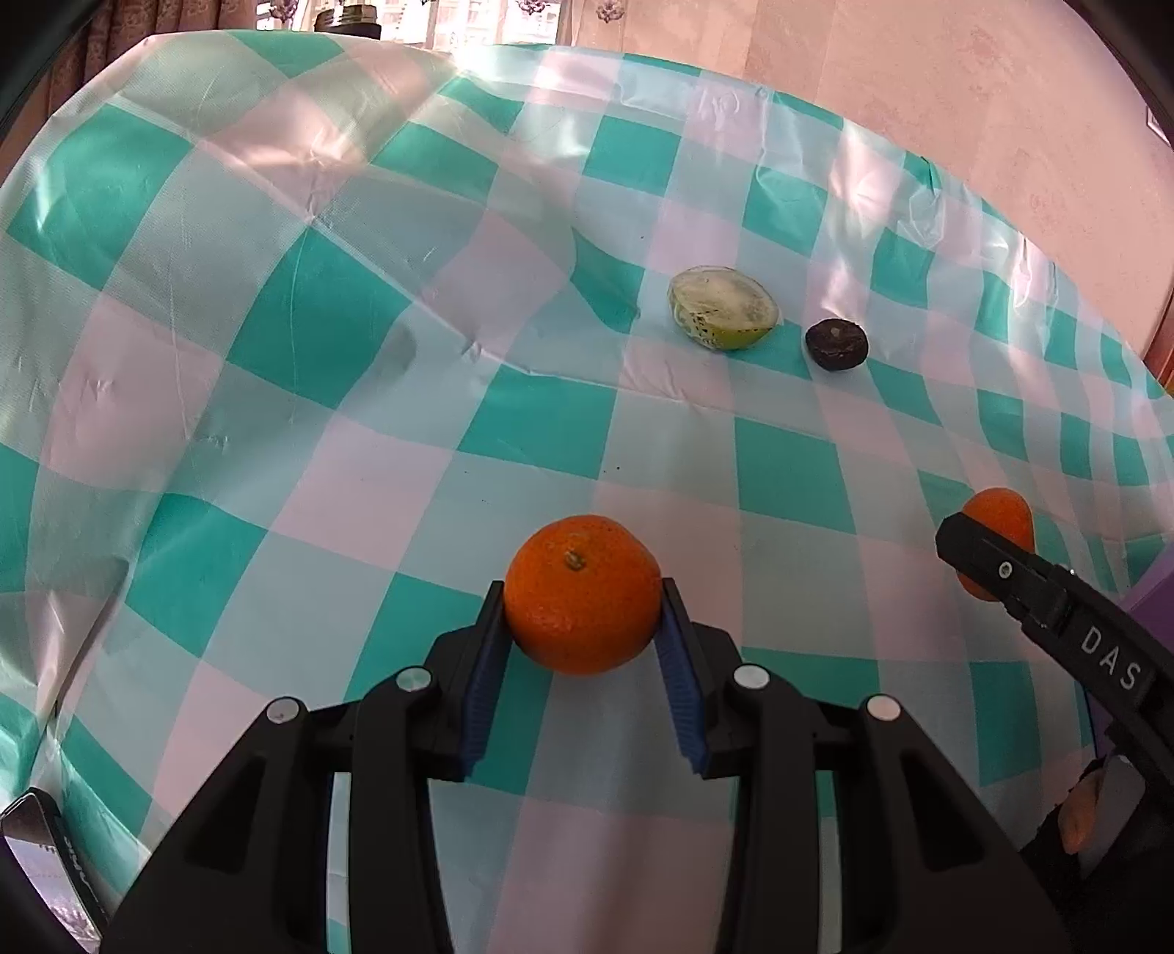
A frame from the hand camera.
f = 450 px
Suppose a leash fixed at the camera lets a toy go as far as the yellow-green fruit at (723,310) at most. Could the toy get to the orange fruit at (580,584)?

yes

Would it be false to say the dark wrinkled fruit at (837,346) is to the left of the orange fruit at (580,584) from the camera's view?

yes

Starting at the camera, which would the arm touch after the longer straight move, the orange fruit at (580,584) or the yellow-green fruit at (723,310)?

the yellow-green fruit

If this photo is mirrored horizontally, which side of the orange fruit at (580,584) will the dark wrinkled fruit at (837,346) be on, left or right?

left

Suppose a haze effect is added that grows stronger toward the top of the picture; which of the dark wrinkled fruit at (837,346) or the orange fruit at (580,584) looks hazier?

the dark wrinkled fruit

